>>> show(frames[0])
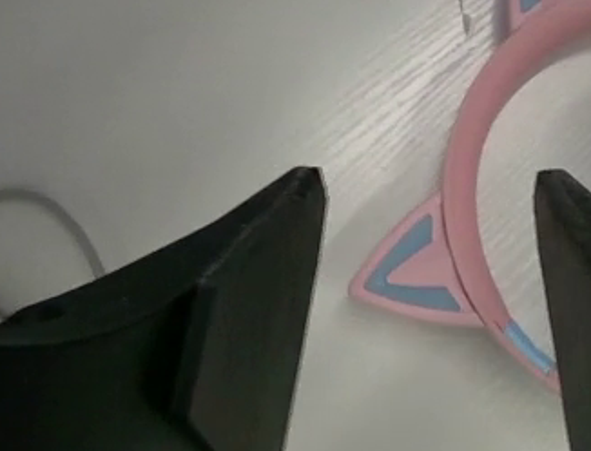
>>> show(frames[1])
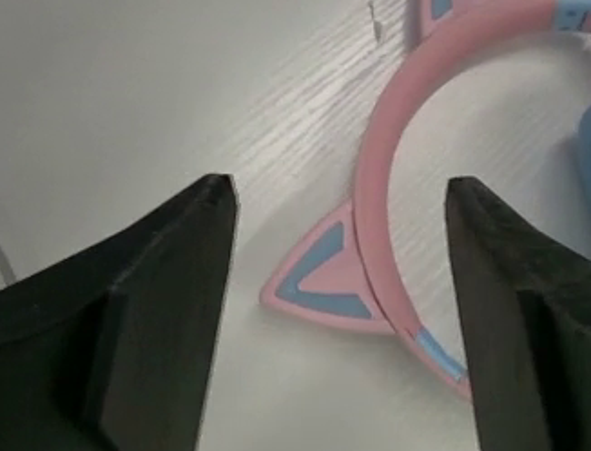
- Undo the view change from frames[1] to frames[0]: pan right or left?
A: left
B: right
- B
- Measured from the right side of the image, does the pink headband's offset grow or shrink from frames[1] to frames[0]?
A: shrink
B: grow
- A
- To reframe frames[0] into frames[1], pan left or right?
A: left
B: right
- B
